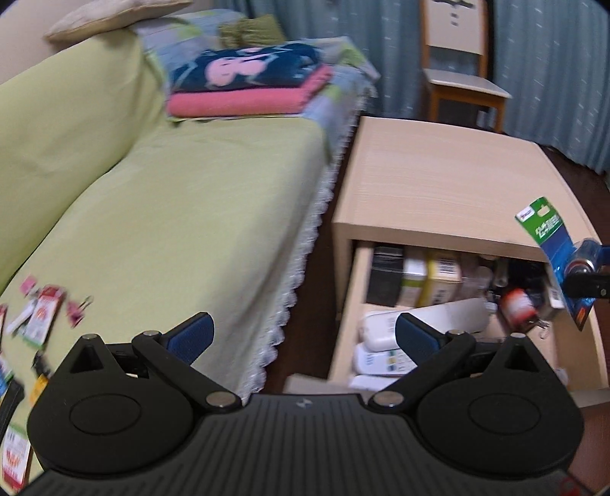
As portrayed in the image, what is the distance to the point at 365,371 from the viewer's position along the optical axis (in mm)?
282

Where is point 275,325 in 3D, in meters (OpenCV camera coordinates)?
(-0.067, 0.154, 0.572)

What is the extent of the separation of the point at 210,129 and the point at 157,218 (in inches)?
16.47

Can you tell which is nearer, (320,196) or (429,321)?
(429,321)

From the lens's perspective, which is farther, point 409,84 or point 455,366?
point 409,84

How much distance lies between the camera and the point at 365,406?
59 millimetres

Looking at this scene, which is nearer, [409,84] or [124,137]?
[124,137]

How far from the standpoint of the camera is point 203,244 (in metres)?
0.40

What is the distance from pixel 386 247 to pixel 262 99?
24.79 inches

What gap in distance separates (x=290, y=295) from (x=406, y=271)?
36.5 cm

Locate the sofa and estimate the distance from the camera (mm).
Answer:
[172, 213], 454 mm

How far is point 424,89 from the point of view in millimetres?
1295

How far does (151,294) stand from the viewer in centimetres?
34.0

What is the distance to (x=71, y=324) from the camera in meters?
0.30

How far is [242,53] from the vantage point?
0.76 m

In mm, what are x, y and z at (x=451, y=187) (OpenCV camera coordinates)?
(191, -84, 337)

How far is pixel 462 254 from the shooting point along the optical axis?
333 mm

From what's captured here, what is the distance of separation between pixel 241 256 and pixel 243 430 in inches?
14.89
